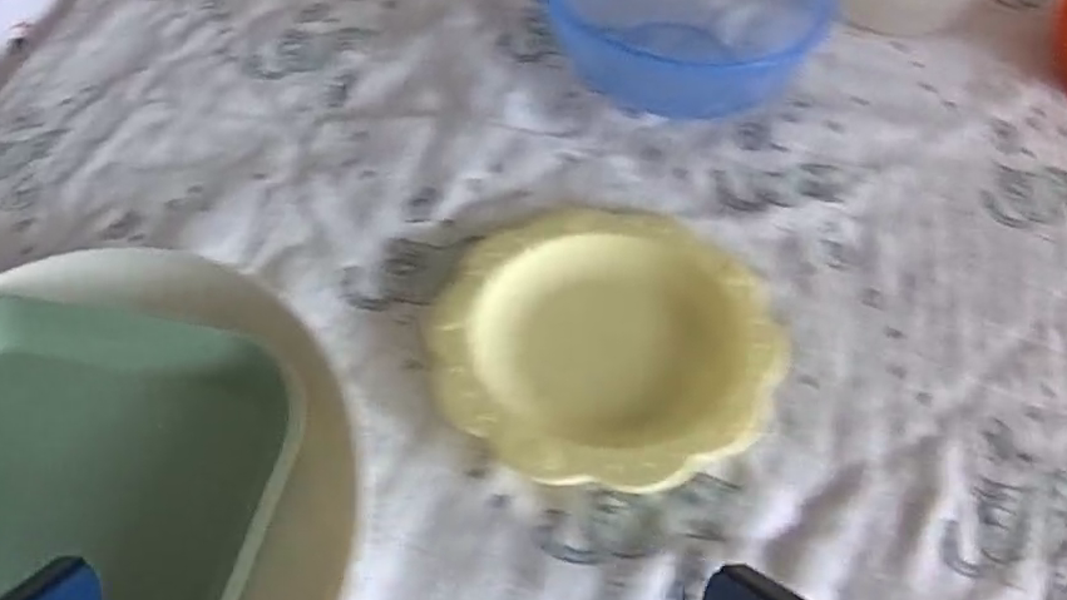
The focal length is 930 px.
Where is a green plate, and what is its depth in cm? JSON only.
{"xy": [64, 472], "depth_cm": 25.4}
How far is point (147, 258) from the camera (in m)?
0.281
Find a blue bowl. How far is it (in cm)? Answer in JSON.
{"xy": [685, 3], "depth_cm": 34.3}
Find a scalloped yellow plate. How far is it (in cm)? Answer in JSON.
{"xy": [597, 353], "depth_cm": 25.8}
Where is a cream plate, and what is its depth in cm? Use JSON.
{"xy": [327, 472], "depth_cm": 22.6}
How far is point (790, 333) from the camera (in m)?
0.254
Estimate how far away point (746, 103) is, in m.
0.286
